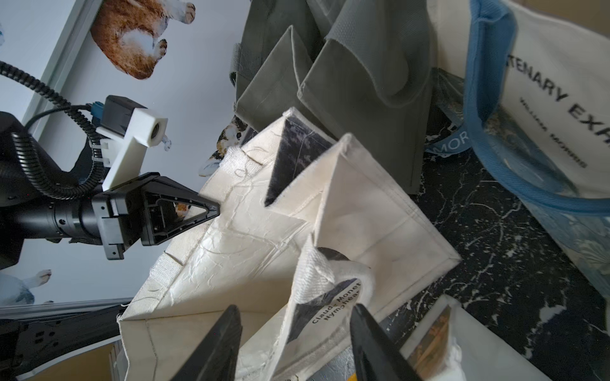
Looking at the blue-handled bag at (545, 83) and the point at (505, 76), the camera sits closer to the blue-handled bag at (545, 83).
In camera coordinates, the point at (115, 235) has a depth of 211 mm.
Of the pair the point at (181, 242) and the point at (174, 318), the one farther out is the point at (174, 318).
